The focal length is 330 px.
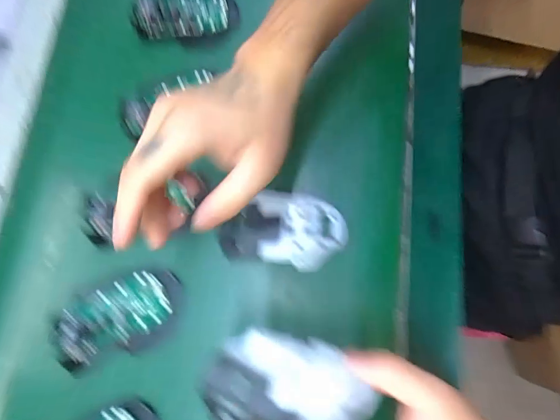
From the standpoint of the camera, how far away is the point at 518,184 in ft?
0.99

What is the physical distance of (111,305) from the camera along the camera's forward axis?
30.2 centimetres

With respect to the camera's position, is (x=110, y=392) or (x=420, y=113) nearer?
(x=110, y=392)

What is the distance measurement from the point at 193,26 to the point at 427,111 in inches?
10.50

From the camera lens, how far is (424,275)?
312 millimetres

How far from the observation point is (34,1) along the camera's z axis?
0.37m

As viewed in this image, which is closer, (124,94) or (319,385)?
(319,385)

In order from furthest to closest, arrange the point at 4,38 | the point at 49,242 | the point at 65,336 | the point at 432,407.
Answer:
the point at 4,38, the point at 49,242, the point at 65,336, the point at 432,407

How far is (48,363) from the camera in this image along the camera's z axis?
29.4 cm

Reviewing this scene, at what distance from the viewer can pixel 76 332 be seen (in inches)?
11.39

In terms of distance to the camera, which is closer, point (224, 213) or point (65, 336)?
point (224, 213)

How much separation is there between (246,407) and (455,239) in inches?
9.38

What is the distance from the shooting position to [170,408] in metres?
0.29

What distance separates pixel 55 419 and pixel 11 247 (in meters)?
0.17

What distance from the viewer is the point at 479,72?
3.855 ft

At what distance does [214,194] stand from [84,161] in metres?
0.21

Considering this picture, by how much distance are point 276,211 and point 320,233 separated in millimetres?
44

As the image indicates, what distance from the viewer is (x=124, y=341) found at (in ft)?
0.98

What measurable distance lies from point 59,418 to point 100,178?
0.702 ft

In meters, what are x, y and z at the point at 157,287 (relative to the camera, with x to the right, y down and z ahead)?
(-0.113, 0.071, 0.306)

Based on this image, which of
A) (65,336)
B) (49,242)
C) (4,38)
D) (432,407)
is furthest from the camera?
(4,38)

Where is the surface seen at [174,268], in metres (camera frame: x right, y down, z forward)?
(-0.099, 0.055, 0.312)

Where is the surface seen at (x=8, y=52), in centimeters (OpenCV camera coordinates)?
(-30.4, -17.7, 36.5)
